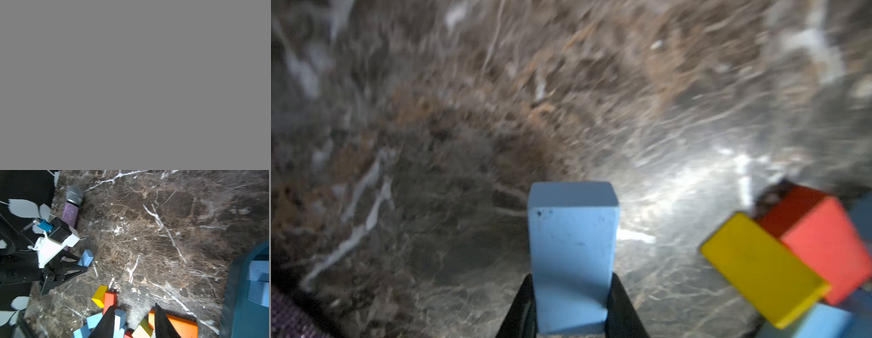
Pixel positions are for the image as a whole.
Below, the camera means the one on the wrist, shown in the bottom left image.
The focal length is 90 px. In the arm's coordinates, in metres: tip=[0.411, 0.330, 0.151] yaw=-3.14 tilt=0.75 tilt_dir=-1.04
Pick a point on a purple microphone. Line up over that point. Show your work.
Purple microphone: pixel (70, 212)
Where the gripper would land: (158, 289)
Error right in the image ≈ -0.273 m
Error up in the image ≈ 0.219 m
Image right, in the arm's axes = (cos(yaw), sin(yaw)) = (cos(-3.14), sin(-3.14)) = (-1.000, -0.002)
Image up, in the arm's axes = (-sin(yaw), cos(yaw)) = (0.002, -1.000)
Move = error right * image right + error up * image up = -0.273 * (-1.000, -0.002) + 0.219 * (0.002, -1.000) = (0.273, -0.218) m
Goal = tip + move = (0.411, 0.330) + (0.273, -0.218) = (0.684, 0.112) m
Length of the move = sqrt(0.273^2 + (-0.218)^2) = 0.349 m
Lined up already (within 0.02 m)? 0.349 >= 0.02, so no
